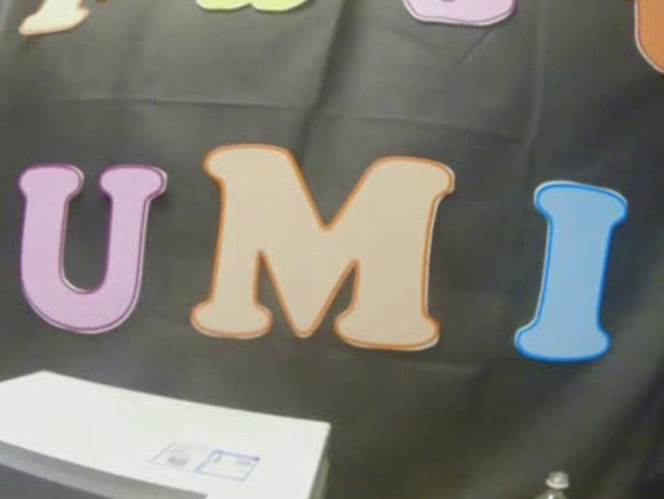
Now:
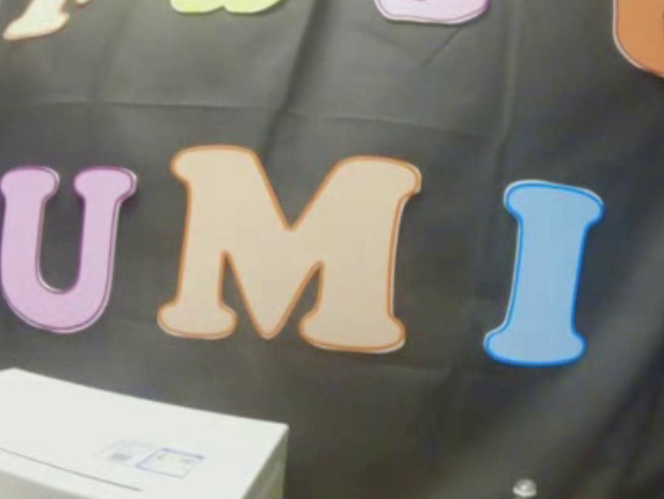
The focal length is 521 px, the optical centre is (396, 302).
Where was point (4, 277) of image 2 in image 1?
[25, 276]
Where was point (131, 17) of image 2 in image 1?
[154, 13]
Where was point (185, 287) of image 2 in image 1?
[220, 286]
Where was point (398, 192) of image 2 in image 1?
[432, 192]
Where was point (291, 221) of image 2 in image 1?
[327, 221]
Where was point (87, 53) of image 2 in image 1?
[109, 49]
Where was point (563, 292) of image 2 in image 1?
[590, 289]
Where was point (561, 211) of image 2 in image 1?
[588, 211]
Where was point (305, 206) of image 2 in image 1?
[340, 206]
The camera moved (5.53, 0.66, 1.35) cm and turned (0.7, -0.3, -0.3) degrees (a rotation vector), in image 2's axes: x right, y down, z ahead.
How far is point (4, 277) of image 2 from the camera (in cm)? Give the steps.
Same point in image 1: (25, 276)
Lens distortion: too large to triangulate
Depth ~ 71.5 cm
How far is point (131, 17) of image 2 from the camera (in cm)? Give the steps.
Same point in image 1: (154, 13)
Lens distortion: too large to triangulate
Depth ~ 72.6 cm
